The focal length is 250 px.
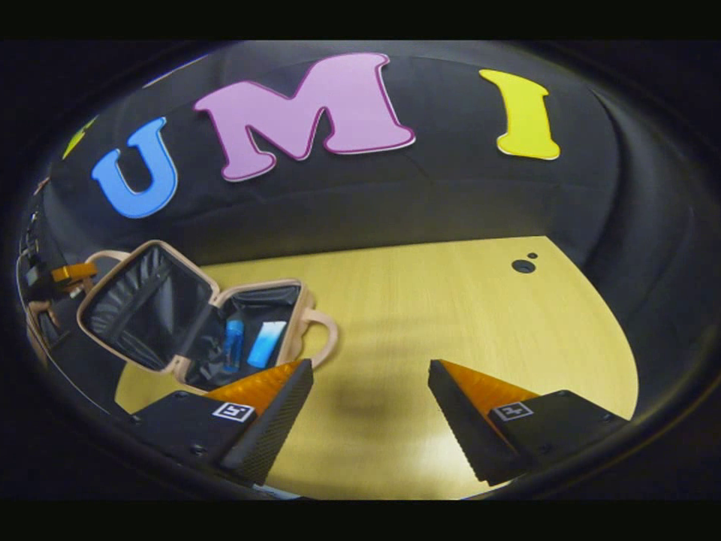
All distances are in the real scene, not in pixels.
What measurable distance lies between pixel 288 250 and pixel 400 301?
12.68 inches

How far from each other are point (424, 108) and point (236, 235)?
20.49 inches

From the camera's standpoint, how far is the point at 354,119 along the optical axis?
334mm

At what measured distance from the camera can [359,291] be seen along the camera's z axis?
1.589 ft

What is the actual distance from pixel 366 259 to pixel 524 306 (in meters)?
0.37

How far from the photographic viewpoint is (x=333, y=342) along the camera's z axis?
0.34m

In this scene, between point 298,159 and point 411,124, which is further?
point 298,159

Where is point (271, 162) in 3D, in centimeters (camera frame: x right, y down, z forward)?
(-17.0, -23.3, 38.9)

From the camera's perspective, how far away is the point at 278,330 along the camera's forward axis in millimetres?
428

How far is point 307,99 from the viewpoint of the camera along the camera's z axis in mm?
301

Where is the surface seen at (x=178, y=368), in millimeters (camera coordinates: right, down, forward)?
(-328, 195, 297)

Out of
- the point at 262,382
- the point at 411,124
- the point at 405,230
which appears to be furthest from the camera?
the point at 405,230

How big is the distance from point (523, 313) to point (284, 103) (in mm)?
601

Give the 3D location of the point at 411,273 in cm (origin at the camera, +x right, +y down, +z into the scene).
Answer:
(10.9, 0.8, 49.7)

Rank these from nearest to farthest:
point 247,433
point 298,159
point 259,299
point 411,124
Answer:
1. point 247,433
2. point 411,124
3. point 298,159
4. point 259,299

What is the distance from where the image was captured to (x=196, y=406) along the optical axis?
0.206ft

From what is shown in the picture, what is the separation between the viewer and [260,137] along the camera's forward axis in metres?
0.35

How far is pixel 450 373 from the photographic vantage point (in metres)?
0.12

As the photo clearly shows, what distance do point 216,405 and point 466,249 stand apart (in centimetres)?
56.9

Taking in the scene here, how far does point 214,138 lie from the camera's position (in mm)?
333

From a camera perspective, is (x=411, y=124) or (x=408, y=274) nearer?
(x=411, y=124)

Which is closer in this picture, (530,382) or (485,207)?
(530,382)

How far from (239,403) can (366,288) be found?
412 mm
